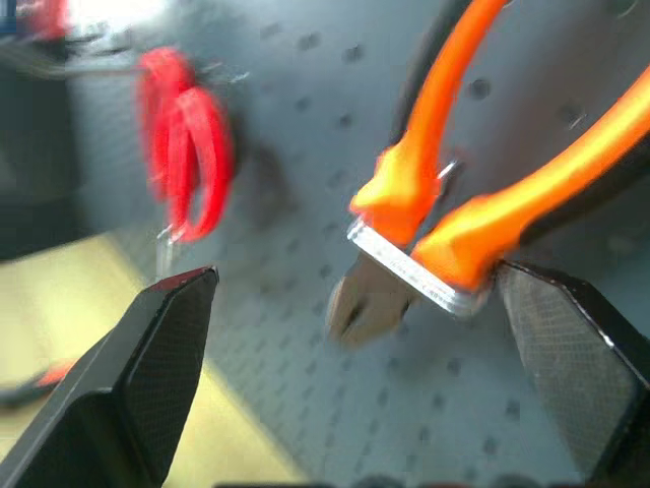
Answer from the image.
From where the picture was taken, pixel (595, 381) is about 67 millimetres away.
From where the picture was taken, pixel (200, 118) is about 160 millimetres away.
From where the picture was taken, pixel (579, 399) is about 71 millimetres away.
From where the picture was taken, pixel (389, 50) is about 130 millimetres away.
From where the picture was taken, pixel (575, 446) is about 72 millimetres away.
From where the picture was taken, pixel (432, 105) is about 94 millimetres away.
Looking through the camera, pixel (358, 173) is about 159 millimetres away.
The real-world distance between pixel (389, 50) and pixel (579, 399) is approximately 111 millimetres.
